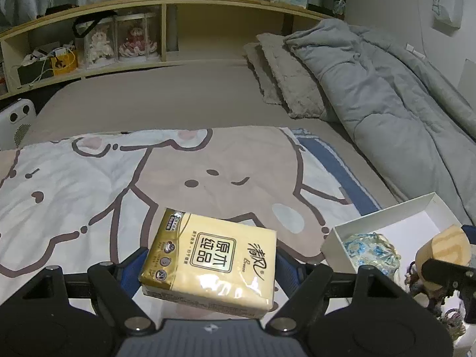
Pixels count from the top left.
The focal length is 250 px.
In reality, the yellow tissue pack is three inches wide.
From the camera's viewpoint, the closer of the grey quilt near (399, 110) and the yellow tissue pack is the yellow tissue pack.
